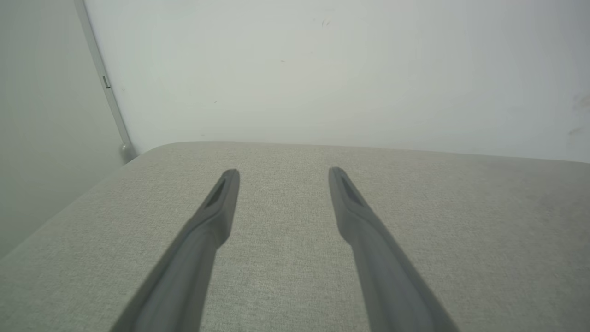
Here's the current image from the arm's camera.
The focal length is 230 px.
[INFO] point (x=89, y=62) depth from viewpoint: 25 inches.
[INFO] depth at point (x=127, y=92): 28 inches.
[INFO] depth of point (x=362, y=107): 26 inches.
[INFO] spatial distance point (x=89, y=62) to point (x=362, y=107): 32 inches.
